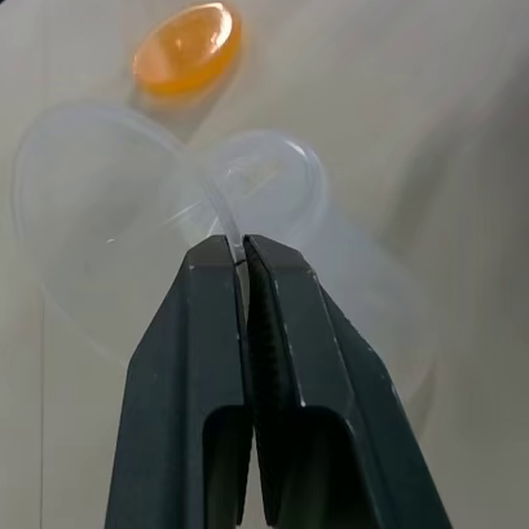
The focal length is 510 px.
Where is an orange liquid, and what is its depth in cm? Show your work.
Position in the image: (189, 51)
Opposite edges: (140, 84), (240, 18)
Size in pixels = sqrt((240 - 140)^2 + (84 - 18)^2) = 120 px
Physical size ≈ 9.7 cm
Distance from the camera = focal length * physical size / size in pixels = 510 * 9.7 / 120 = 41.2 cm
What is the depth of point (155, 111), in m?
0.421
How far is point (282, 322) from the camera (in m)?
0.066
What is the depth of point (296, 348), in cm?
6.3
